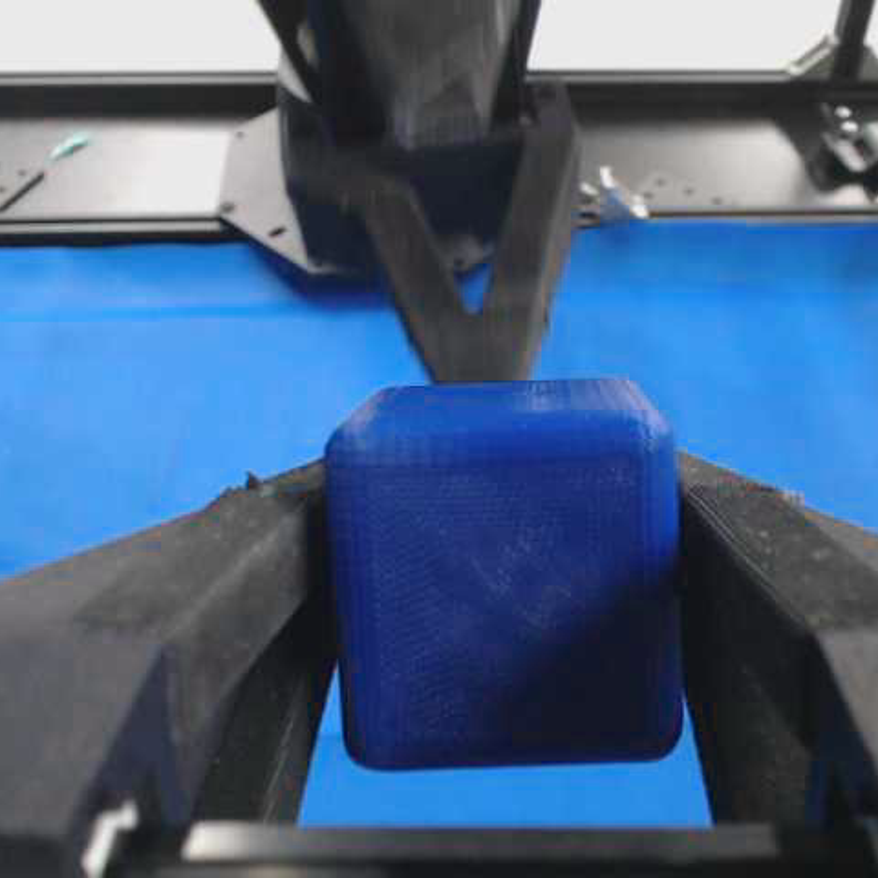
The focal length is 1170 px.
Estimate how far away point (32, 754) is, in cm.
7.6
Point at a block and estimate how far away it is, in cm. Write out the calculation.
Pixel: (505, 513)
Edge pixels: (333, 580), (673, 568)
Size in the image = sqrt((673 - 333)^2 + (580 - 568)^2) = 340 px
Actual size: about 3.5 cm
Distance = focal length * actual size / size in the image = 1170 * 3.5 / 340 = 12.0 cm
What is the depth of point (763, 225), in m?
0.681
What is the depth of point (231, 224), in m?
0.666
